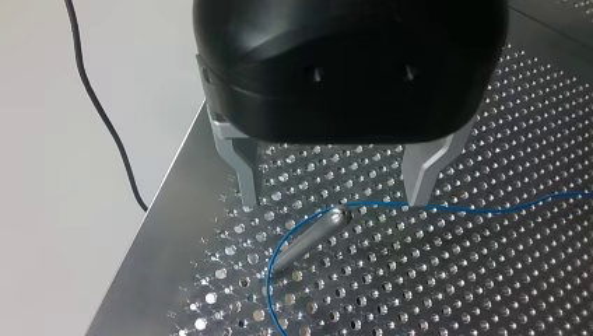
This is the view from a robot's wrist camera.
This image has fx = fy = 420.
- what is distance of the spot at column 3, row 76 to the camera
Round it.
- 0.40 metres.
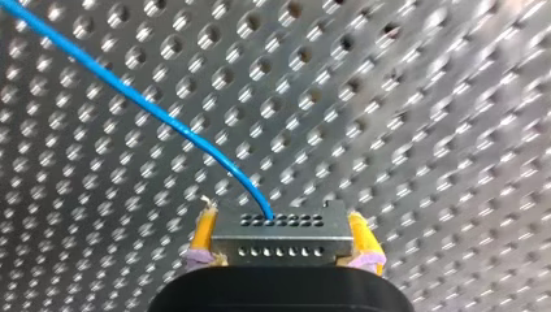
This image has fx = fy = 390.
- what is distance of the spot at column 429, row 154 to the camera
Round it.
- 0.20 metres.
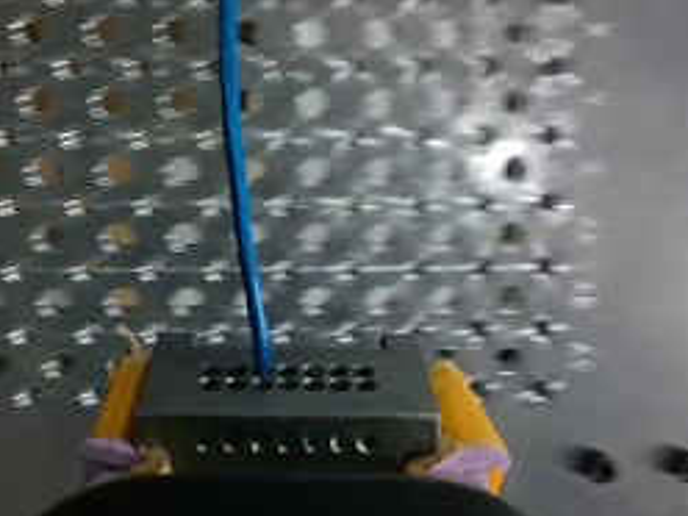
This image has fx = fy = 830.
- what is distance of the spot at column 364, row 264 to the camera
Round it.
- 0.26 metres.
